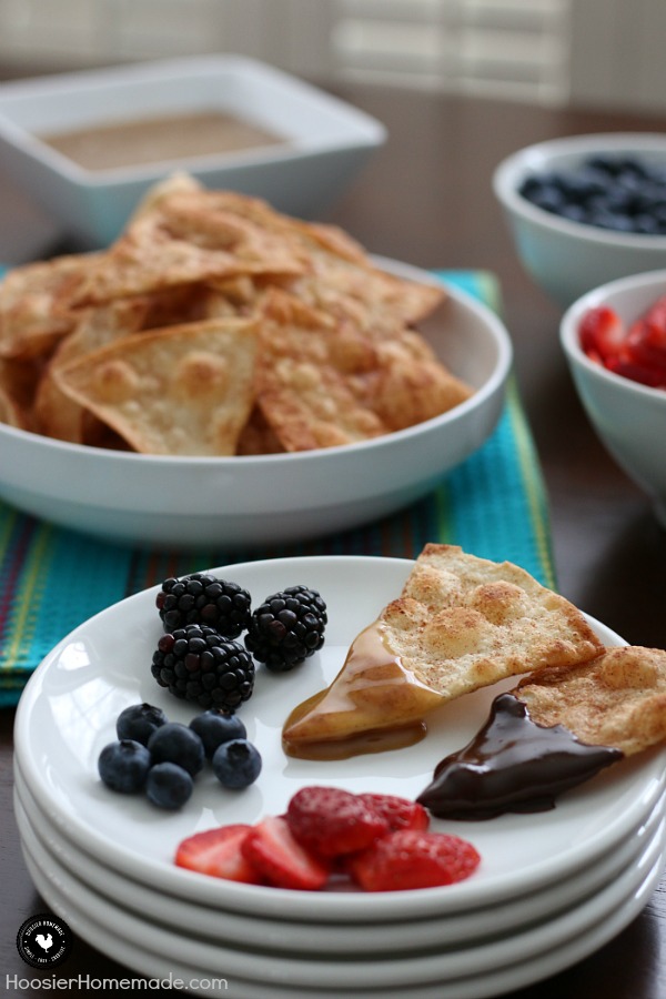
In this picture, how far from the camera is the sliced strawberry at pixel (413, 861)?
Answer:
0.418 m
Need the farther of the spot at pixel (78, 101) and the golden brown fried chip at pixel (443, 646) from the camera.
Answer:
the spot at pixel (78, 101)
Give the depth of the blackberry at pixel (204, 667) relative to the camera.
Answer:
0.483 m
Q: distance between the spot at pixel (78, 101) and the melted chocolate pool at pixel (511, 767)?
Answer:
0.631 m
